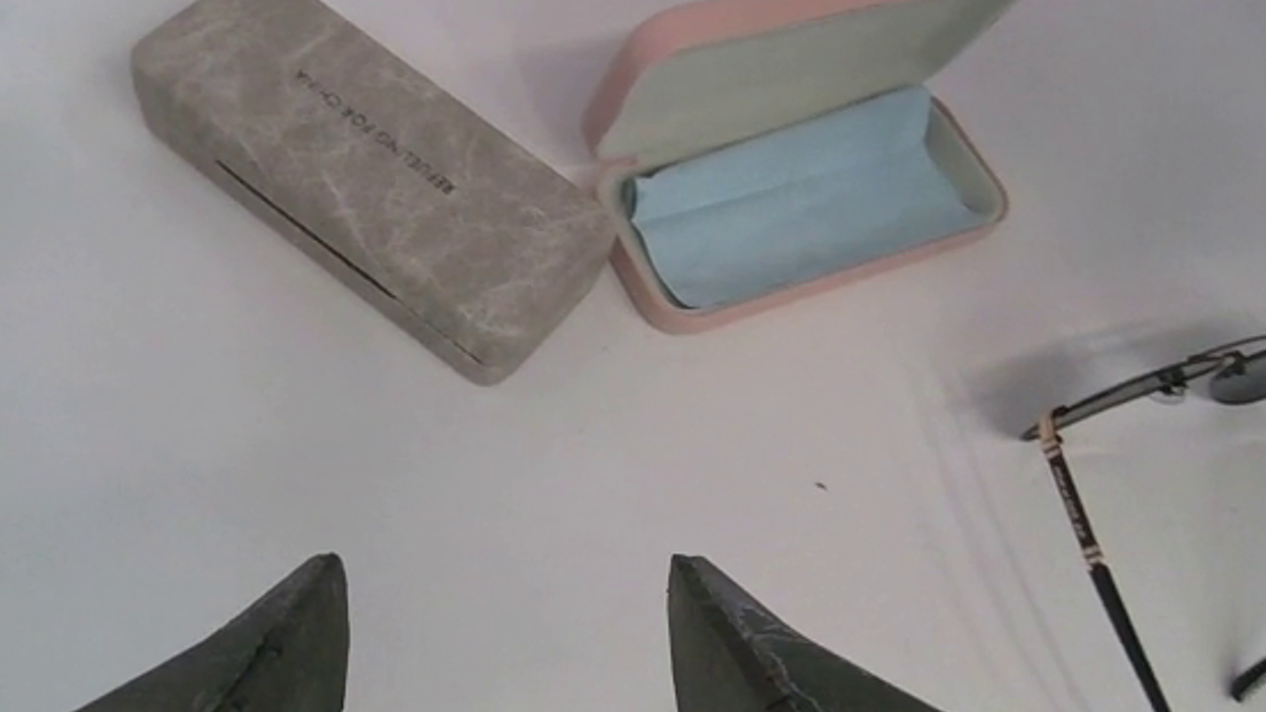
A grasp on the light blue cloth near <825, 195> requires a jaw opening of about 5.7 cm.
The distance from the camera to the case near <786, 58> is 32.3 cm.
Relative to the camera, the light blue cloth near <825, 195> sits at a depth of 38.0 cm.
